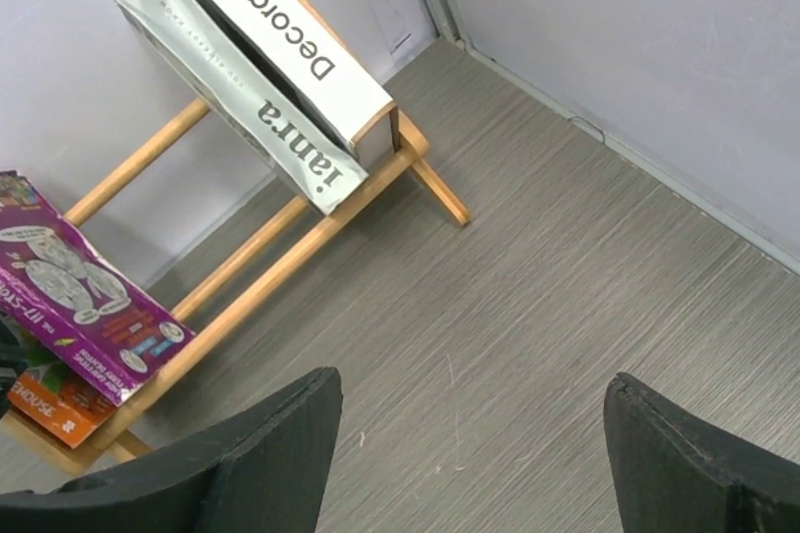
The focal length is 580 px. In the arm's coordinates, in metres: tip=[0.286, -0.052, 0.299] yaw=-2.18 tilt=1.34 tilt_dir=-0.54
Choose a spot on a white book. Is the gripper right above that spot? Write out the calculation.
White book: pixel (170, 17)
Spot straight below the gripper: (600, 515)
Gap right in the picture ≈ -0.208 m
Gap up in the picture ≈ 0.274 m
Picture right, in the arm's axes = (cos(yaw), sin(yaw)) = (cos(-2.18), sin(-2.18)) = (-0.572, -0.820)
Picture up, in the arm's axes = (-sin(yaw), cos(yaw)) = (0.820, -0.572)
Move = gap right × picture right + gap up × picture up = -0.208 × (-0.572, -0.820) + 0.274 × (0.820, -0.572) = (0.344, 0.014) m
Goal = tip + move = (0.286, -0.052) + (0.344, 0.014) = (0.630, -0.038) m
Distance to move = √(0.344² + 0.014²) = 0.344 m
Lined up (within 0.02 m)? 0.344 ≥ 0.02, so no
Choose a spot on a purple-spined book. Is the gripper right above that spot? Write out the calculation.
Purple-spined book: pixel (1, 236)
Spot straight below the gripper: (600, 515)
Gap right in the picture ≈ -0.373 m
Gap up in the picture ≈ 0.176 m
Picture right, in the arm's axes = (cos(yaw), sin(yaw)) = (cos(-2.18), sin(-2.18)) = (-0.572, -0.820)
Picture up, in the arm's axes = (-sin(yaw), cos(yaw)) = (0.820, -0.572)
Move = gap right × picture right + gap up × picture up = -0.373 × (-0.572, -0.820) + 0.176 × (0.820, -0.572) = (0.358, 0.205) m
Goal = tip + move = (0.286, -0.052) + (0.358, 0.205) = (0.644, 0.153) m
Distance to move = √(0.358² + 0.205²) = 0.413 m
Lined up (within 0.02 m)? 0.413 ≥ 0.02, so no
